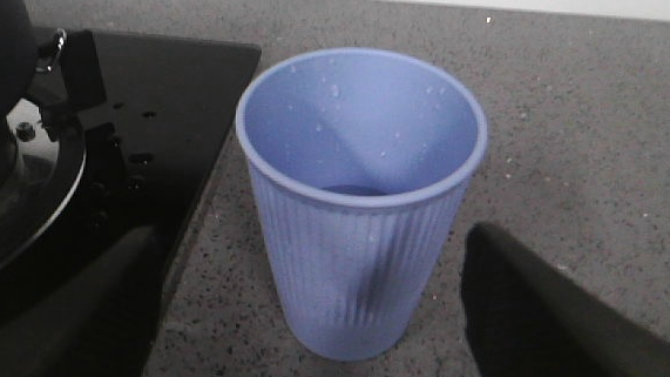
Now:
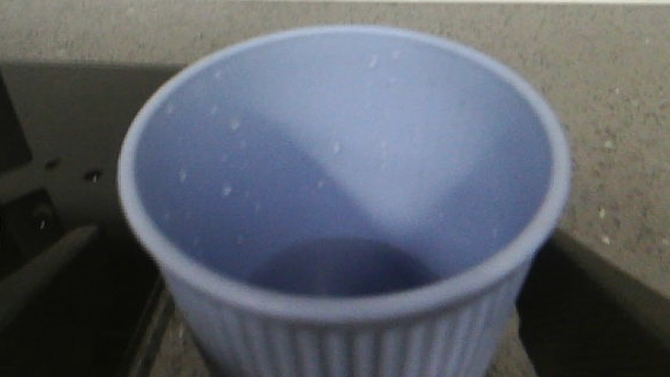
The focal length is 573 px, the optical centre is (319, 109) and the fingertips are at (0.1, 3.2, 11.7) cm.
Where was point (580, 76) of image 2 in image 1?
[513, 66]
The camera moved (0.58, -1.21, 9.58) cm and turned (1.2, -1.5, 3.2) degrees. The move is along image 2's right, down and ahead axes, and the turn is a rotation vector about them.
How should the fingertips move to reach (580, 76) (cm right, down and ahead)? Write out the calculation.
In image 1: (513, 66)
Lens distortion: small
Corrected for the turn = (513, 66) rotated by (-1.2, 1.5, -3.2) degrees = (527, 66)
Parallax in x = 527 - 580 = -53 px
Pixels from centre = 527 - 319 = 208 px
Depth = (focal length × move right - pixels from centre × move ahead) / parallax = (573 × 0.58 - 208 × 9.58) / (-53) = (332.34 - 1992.64) / (-53) = -1660.3 / (-53) = 31.3 cm
Right of the camera ≈ 14.1 cm
Down from the camera ≈ -1.8 cm
Offset = (right, down, depth) - fingertips = (14.1, -1.8, 31.3) - (0.1, 3.2, 11.7) = (14.0, -5.0, 19.6) cm
Is that point where the fingertips would close? no
